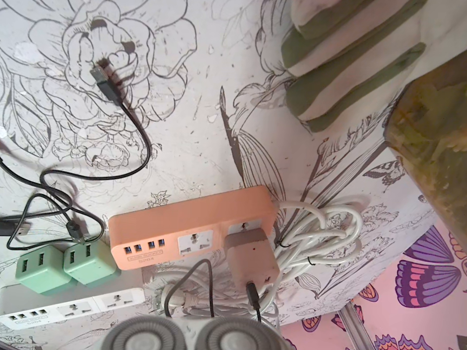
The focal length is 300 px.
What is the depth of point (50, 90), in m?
0.175
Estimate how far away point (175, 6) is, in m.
0.156
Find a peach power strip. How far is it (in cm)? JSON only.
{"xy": [160, 234], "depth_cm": 26.6}
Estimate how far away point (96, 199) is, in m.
0.254
